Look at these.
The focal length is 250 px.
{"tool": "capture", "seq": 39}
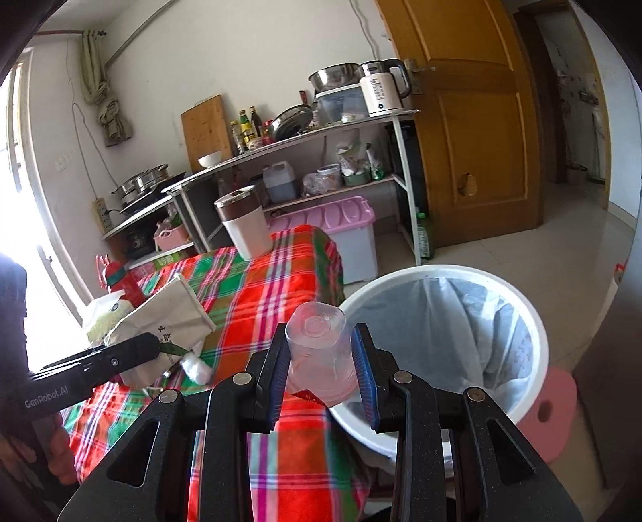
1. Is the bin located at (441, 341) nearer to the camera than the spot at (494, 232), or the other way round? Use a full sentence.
For the spot at (494, 232) versus the bin located at (441, 341), closer to the camera is the bin located at (441, 341).
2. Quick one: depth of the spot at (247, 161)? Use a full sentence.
From the lens, the spot at (247, 161) is about 122.9 cm away.
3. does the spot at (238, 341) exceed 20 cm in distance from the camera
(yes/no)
Yes.
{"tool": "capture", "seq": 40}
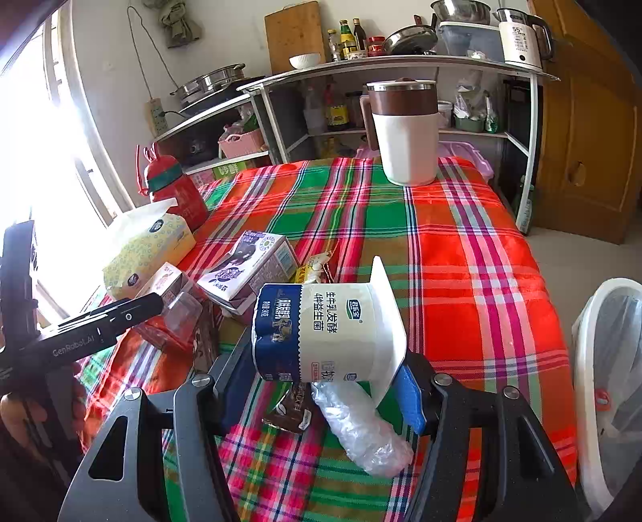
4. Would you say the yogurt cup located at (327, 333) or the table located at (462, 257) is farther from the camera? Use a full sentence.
Between the yogurt cup located at (327, 333) and the table located at (462, 257), the object deeper in the scene is the table.
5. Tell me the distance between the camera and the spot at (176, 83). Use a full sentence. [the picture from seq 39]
Relative to the camera, the spot at (176, 83) sits at a depth of 103.6 cm.
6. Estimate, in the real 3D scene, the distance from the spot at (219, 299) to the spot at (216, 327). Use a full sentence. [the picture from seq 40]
A straight line from the spot at (219, 299) to the spot at (216, 327) would be 3.3 cm long.
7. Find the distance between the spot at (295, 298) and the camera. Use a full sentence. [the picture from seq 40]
From where the picture was taken, the spot at (295, 298) is about 10.6 cm away.
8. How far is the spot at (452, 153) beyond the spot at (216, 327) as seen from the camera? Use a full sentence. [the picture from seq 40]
The extra depth of the spot at (452, 153) over the spot at (216, 327) is 59.9 cm.
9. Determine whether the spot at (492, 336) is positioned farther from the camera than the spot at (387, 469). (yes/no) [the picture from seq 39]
Yes.
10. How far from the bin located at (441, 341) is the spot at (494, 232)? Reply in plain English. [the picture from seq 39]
Straight-line distance, the spot at (494, 232) to the bin located at (441, 341): 117.3 cm.
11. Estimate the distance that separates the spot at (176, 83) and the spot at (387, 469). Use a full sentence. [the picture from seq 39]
The distance separating the spot at (176, 83) and the spot at (387, 469) is roughly 190.8 cm.
